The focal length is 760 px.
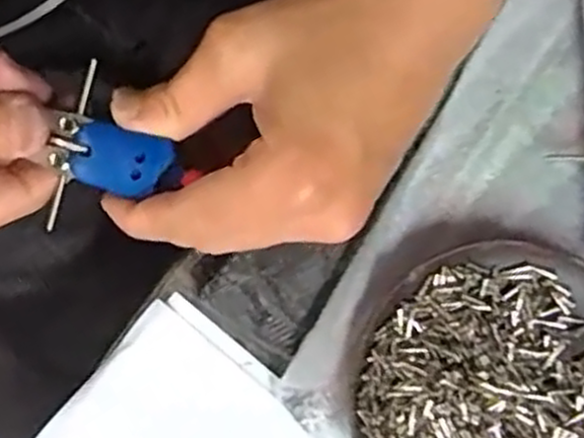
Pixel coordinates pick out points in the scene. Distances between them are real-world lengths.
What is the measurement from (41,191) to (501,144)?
0.185 m

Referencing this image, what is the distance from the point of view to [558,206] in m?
0.317

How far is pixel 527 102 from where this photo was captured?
32.5 cm

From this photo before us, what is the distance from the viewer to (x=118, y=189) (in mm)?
258

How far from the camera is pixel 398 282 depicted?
0.958ft

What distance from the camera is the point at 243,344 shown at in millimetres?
294

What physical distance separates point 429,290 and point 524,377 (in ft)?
0.160

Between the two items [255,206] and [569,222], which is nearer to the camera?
[255,206]

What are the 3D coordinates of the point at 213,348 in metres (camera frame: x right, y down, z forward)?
(-0.030, 0.050, 0.293)

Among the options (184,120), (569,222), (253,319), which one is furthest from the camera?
(569,222)

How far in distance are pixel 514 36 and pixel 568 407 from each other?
15.2 centimetres

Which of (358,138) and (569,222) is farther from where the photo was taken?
(569,222)

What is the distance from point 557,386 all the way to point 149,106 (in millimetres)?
186

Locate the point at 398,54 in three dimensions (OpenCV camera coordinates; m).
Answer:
(0.032, -0.049, 0.231)

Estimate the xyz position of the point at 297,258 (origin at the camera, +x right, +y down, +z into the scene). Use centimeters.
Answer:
(0.2, 1.5, 28.6)

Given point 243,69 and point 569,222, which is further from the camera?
point 569,222

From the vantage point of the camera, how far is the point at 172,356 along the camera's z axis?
292 millimetres

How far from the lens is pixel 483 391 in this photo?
287 mm

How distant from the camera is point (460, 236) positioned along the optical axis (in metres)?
0.309

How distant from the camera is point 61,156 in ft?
0.858

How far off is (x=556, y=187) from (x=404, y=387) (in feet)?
0.349

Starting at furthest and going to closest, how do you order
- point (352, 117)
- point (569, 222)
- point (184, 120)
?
point (569, 222)
point (184, 120)
point (352, 117)

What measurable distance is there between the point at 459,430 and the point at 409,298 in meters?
0.051
